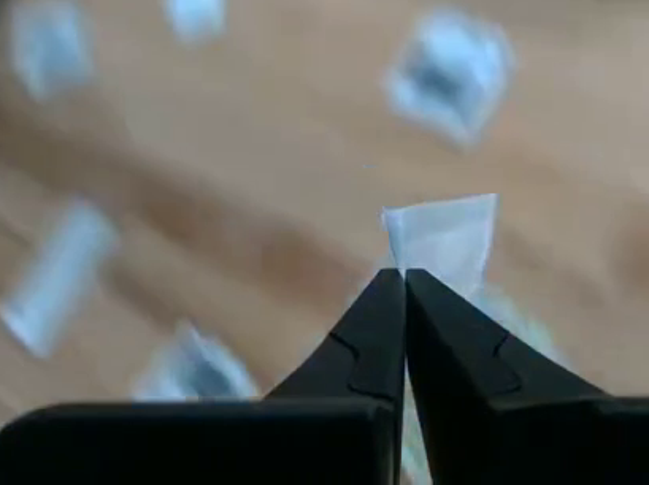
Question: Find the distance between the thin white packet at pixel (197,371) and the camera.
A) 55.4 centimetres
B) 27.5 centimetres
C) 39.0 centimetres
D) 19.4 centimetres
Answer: B

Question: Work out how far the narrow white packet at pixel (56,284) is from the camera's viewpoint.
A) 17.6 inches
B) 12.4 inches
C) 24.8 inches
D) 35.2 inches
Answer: B

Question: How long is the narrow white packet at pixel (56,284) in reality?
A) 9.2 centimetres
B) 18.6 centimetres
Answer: A

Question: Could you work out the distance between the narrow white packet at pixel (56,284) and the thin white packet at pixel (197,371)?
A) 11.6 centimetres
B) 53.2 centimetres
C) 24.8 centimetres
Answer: A

